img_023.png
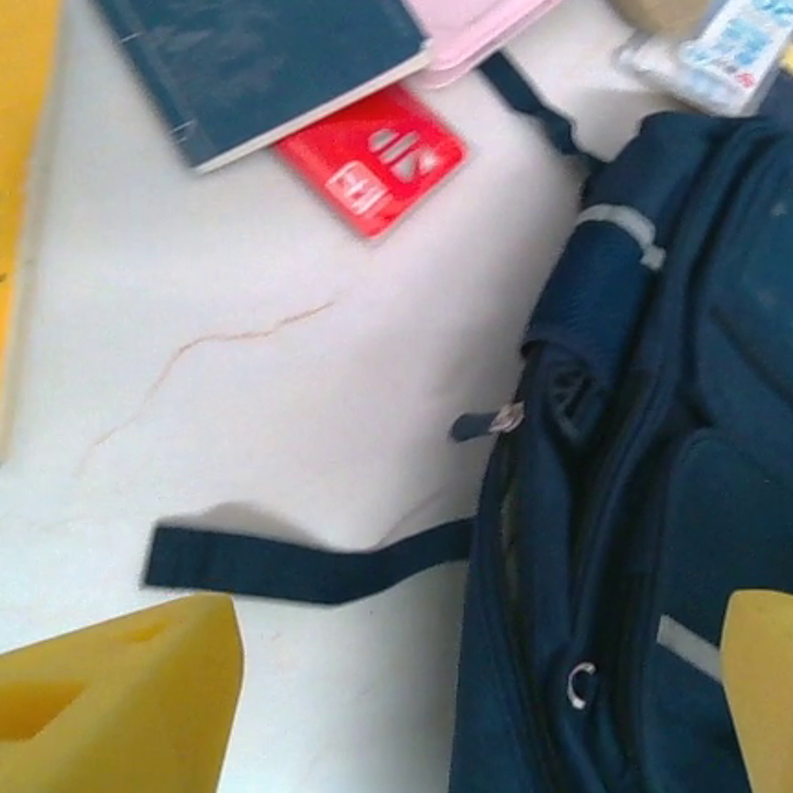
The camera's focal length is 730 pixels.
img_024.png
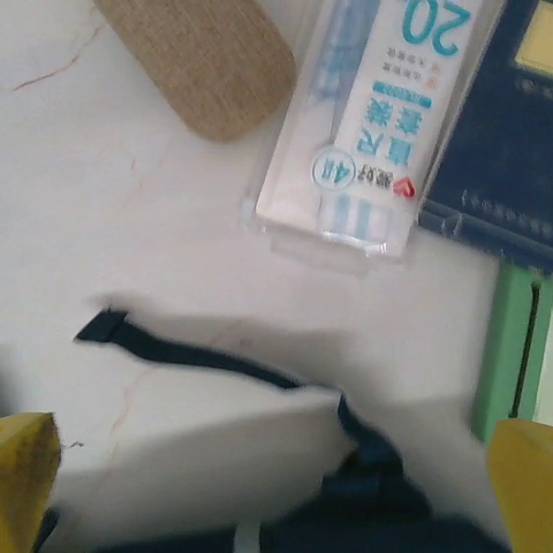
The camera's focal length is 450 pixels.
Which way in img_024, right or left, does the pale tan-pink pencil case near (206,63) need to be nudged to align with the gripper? Right
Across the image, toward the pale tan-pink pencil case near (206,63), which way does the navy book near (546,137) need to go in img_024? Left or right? Left
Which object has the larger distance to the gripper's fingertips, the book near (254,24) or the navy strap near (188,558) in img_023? The book
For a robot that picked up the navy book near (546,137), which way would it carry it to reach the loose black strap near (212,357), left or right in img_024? Left
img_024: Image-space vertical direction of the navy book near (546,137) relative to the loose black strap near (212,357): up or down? Up
